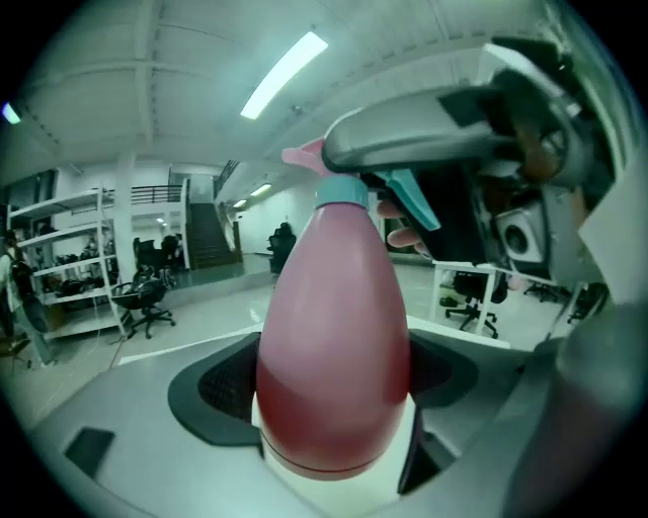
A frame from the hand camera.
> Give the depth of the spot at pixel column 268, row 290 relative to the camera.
2.59 m
